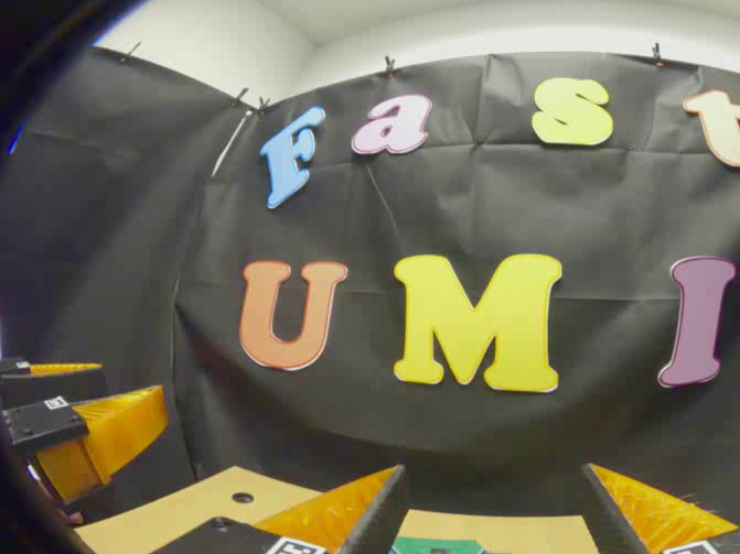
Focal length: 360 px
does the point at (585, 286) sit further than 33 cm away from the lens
yep
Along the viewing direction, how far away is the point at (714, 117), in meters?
It's about 0.499 m away.
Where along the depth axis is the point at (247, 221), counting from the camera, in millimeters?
Close to 1088 mm.
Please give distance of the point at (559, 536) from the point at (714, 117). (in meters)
Estimated: 1.252 m.
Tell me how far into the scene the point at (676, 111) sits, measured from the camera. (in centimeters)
Close to 57.5 cm.
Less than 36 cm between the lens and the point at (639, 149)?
nope
